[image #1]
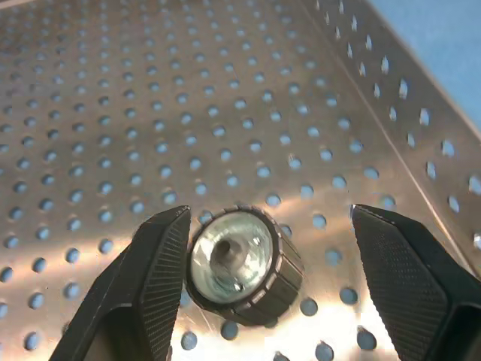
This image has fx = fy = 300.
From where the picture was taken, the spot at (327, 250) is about 13.5 cm away.
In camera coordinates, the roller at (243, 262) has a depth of 10.4 cm.
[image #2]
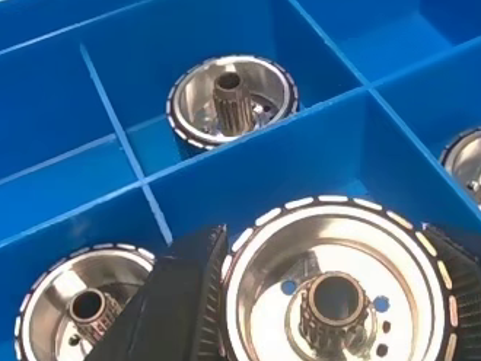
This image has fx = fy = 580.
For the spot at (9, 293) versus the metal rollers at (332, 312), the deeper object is the spot at (9, 293).
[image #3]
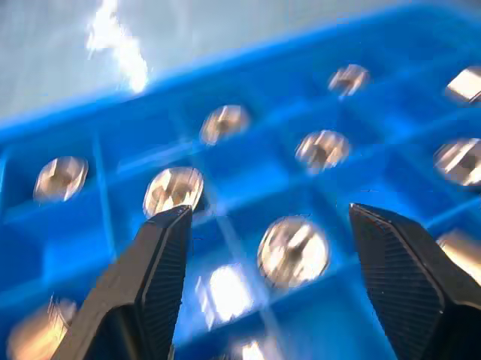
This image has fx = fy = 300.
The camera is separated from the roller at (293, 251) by 15.5 cm.
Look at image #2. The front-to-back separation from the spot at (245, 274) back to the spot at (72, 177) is 7.1 cm.
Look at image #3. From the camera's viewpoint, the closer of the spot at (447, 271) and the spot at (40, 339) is the spot at (447, 271).
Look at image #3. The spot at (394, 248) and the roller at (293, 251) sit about 8.3 cm from each other.
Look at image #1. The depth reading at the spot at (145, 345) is 6.3 cm.
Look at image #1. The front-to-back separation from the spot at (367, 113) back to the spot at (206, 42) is 4.8 cm.
